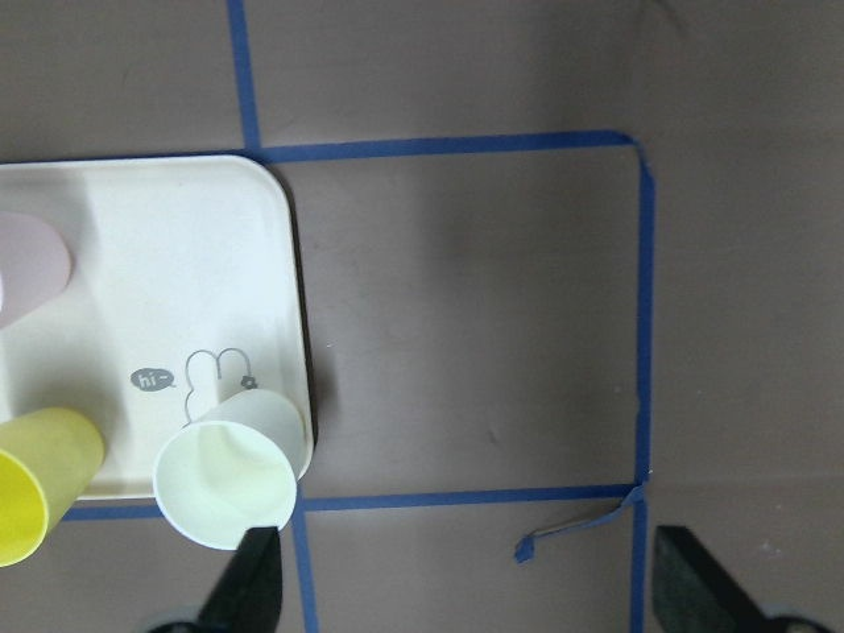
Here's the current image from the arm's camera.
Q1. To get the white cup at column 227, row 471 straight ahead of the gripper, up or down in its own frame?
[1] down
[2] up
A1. 1

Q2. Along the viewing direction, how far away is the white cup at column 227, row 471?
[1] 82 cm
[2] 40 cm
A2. 2

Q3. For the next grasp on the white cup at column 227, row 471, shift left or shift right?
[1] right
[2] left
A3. 2

